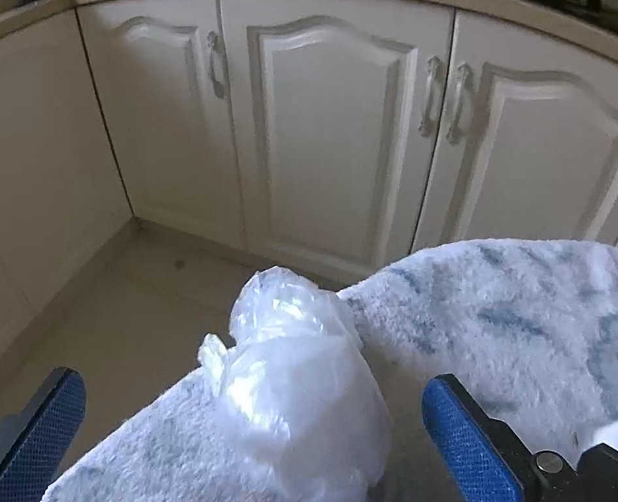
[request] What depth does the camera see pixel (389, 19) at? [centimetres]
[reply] Maybe 57.5 cm.
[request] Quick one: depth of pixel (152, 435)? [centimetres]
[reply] That's 13.7 cm.
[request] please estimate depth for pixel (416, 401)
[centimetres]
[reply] Depth: 15.1 cm.
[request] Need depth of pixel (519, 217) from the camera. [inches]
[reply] The camera is 28.2 in from pixel (519, 217).
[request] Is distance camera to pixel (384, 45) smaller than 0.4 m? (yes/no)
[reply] no
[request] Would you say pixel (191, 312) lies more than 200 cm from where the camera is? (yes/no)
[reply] no
